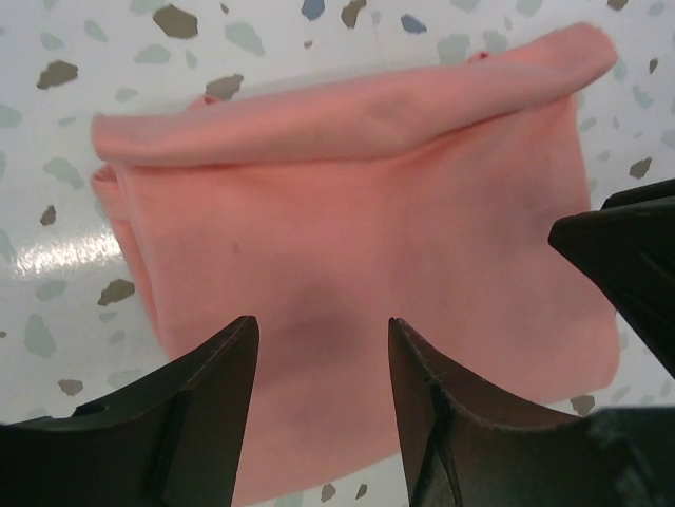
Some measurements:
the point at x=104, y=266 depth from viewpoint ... 204 mm.
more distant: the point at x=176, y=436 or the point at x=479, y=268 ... The point at x=479, y=268.
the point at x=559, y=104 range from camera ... 216 mm.
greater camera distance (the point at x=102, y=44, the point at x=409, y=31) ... The point at x=409, y=31.
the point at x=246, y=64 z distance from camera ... 213 mm.
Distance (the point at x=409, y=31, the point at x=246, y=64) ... 94 mm.
